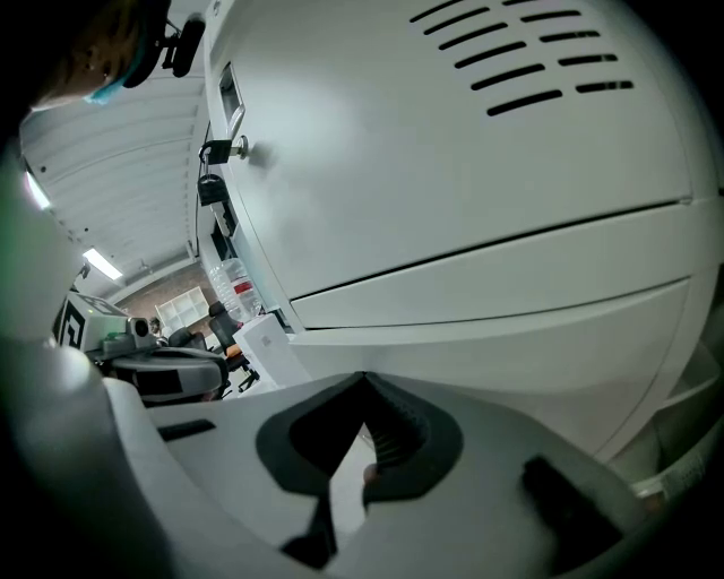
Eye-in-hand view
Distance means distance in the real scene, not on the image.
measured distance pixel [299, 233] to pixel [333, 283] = 1.6 inches.
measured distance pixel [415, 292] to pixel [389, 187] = 1.9 inches.
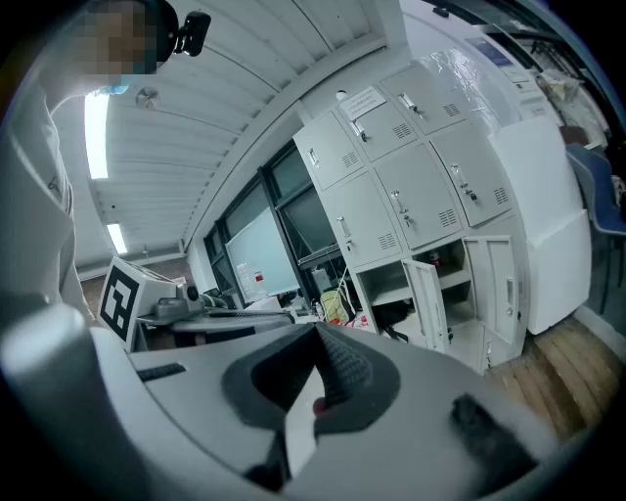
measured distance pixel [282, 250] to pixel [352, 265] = 54.9 inches.
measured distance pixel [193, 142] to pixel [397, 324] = 112.1 inches.
